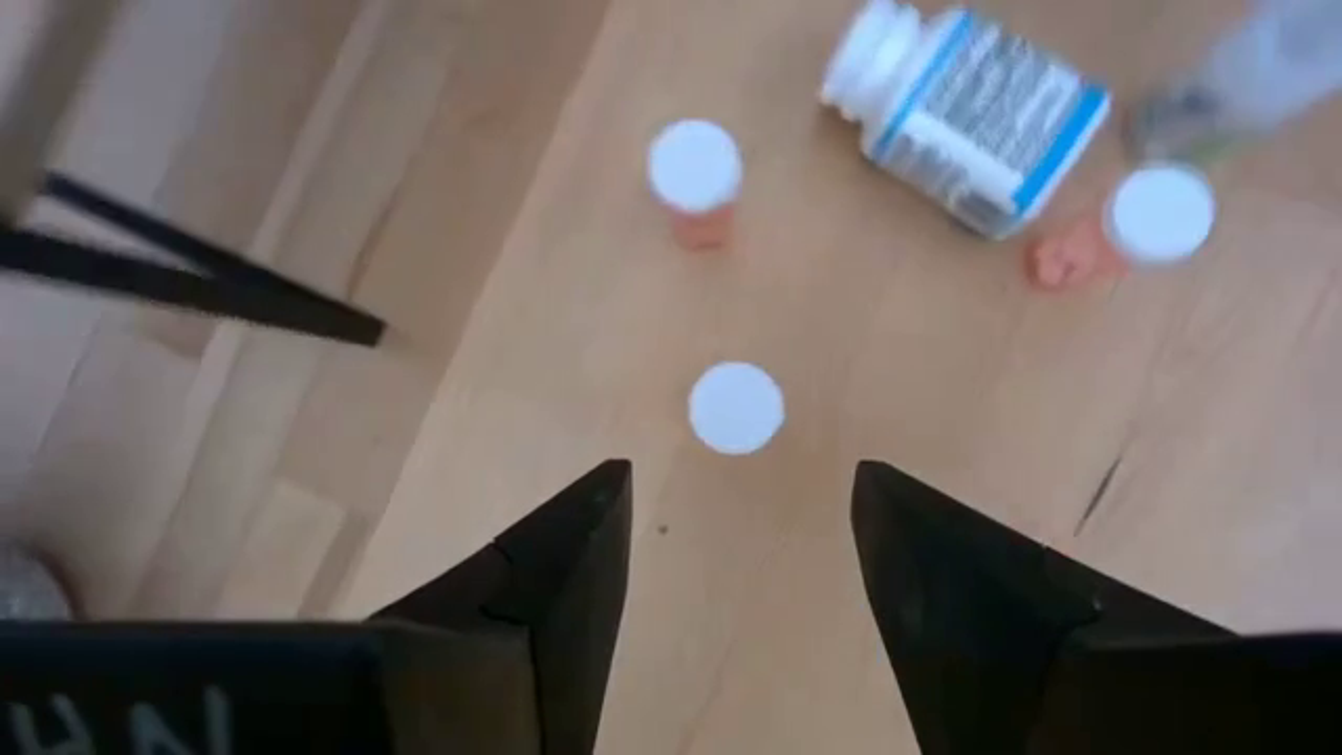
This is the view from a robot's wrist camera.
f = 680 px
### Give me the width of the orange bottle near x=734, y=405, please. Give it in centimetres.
2.7cm.

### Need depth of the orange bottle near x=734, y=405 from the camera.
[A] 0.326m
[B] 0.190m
[B] 0.190m

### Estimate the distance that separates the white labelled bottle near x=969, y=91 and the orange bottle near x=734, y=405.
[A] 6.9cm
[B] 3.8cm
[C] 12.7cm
[C] 12.7cm

